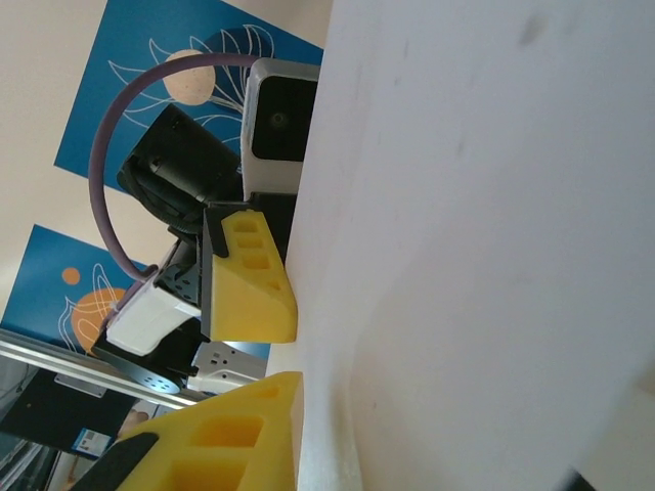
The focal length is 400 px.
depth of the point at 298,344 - 13.7 cm
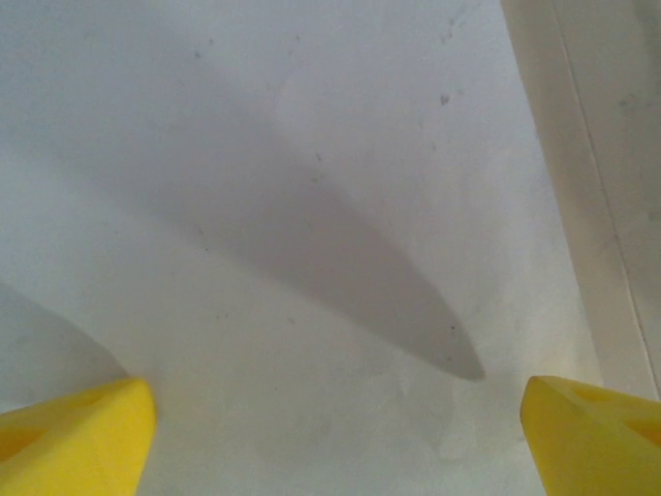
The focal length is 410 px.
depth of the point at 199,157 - 8.8 cm
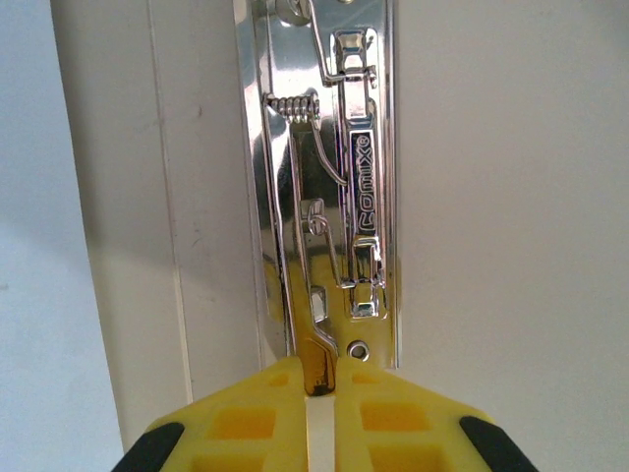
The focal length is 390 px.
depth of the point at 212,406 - 6.9 cm
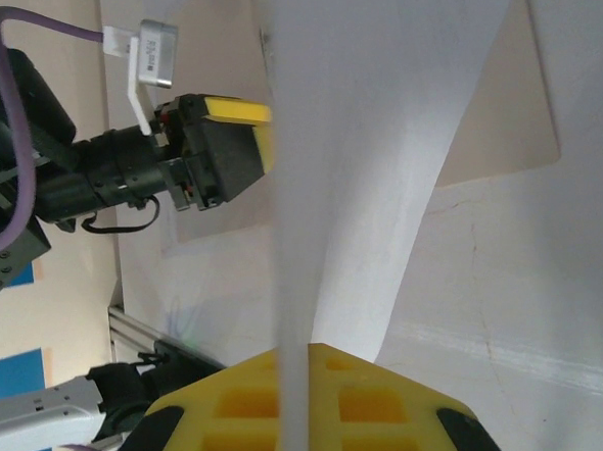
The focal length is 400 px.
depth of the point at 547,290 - 26.4 cm
